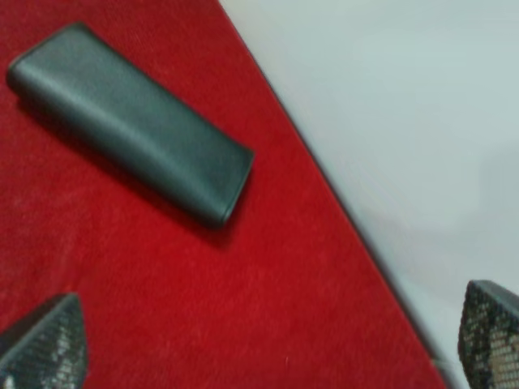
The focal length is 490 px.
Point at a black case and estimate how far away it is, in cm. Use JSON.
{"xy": [130, 121], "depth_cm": 34.6}
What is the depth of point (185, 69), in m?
0.41
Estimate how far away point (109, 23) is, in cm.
39.3
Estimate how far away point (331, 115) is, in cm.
41.0
